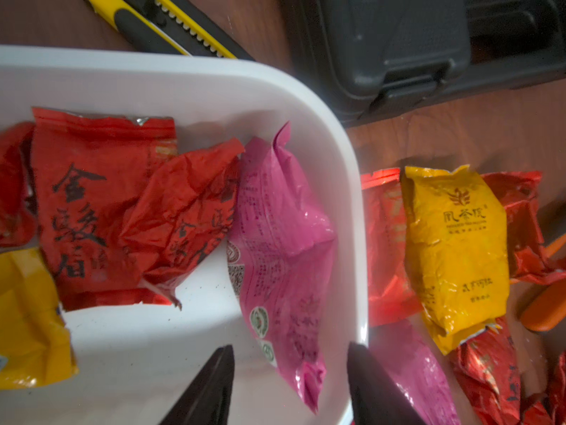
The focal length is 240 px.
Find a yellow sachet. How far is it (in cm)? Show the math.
Pixel: (457, 242)
Edge pixels: (405, 261), (506, 256)
Apparent span = sqrt((506 - 405)**2 + (261 - 256)**2) = 101 px
Physical span ~ 6.6 cm
Distance from the camera = focal length * physical span / apparent span = 240 * 6.6 / 101 = 15.7 cm
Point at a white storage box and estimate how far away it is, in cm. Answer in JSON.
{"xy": [143, 349], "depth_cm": 15.0}
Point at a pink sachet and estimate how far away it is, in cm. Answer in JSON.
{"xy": [282, 233], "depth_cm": 11.1}
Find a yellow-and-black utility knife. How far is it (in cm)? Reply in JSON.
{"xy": [162, 25], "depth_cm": 13.1}
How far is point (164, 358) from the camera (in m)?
0.153
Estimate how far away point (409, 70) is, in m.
0.107
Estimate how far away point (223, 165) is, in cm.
11.9
